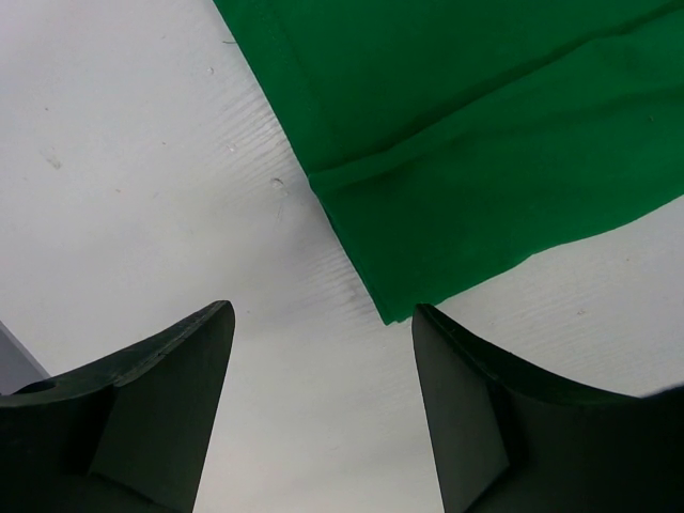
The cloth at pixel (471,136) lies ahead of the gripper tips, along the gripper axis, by 2.5 inches.
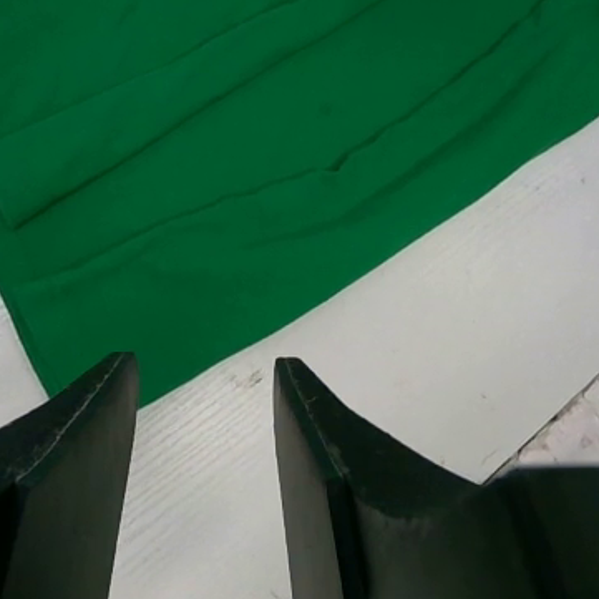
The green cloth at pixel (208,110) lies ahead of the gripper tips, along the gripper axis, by 8.1 inches.
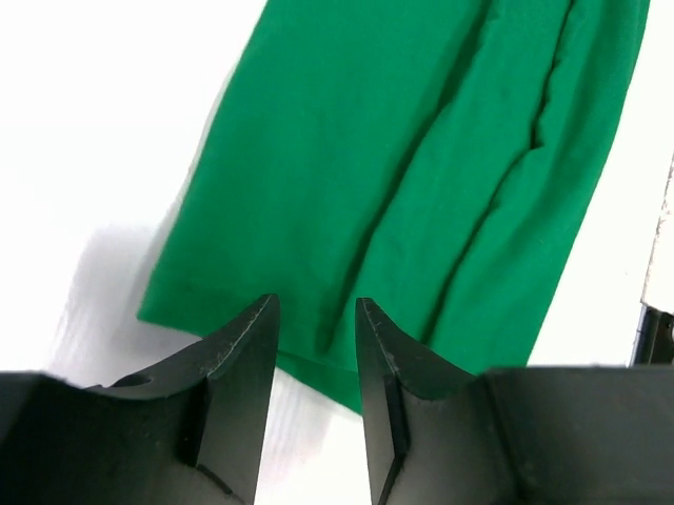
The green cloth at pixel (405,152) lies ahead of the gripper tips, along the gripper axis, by 3.7 inches.
